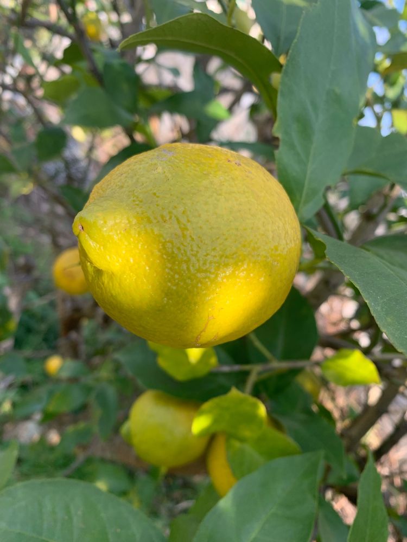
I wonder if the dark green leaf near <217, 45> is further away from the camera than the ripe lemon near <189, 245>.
Yes
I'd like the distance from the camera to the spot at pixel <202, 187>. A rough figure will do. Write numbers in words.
Two hundred thirty-six millimetres
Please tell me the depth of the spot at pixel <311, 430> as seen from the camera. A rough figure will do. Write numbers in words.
Three hundred seventy-seven millimetres
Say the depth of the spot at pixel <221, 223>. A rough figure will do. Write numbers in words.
Two hundred thirty-four millimetres
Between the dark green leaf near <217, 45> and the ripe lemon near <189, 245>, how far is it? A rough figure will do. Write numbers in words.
One hundred eleven millimetres
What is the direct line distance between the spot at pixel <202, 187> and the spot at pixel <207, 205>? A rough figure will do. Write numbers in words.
Eight millimetres
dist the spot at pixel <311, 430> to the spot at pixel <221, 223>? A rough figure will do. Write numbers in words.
One hundred eighty-eight millimetres
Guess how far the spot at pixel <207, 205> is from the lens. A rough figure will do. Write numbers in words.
Two hundred thirty-three millimetres
